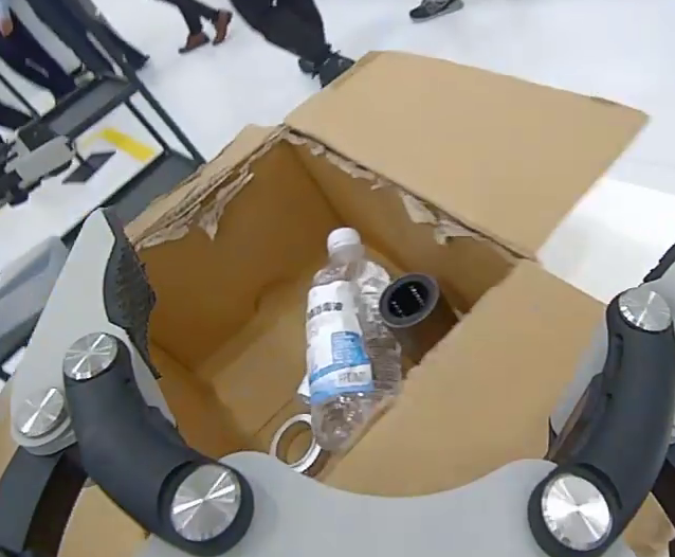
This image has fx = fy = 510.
Could you estimate how far the point at <377, 34> is from the camera?
1. 1066mm
2. 489mm
3. 2327mm
3. 2327mm
Find the depth of the point at <476, 367>.
1. 245mm
2. 114mm
3. 53mm
4. 25mm
1. 245mm
Give me the depth of the point at <367, 243>.
1. 1056mm
2. 524mm
3. 260mm
2. 524mm
Between the point at <386, 109> and the point at <544, 389>, which is at greater depth?
1. the point at <386, 109>
2. the point at <544, 389>
1. the point at <386, 109>
Checking: how far is the point at <660, 143> from my camera right now?
1. 4535mm
2. 620mm
3. 2336mm
4. 1203mm
4. 1203mm
Could you estimate how far the point at <59, 144> is from the camera?
1. 128mm
2. 265mm
3. 550mm
4. 1141mm
3. 550mm
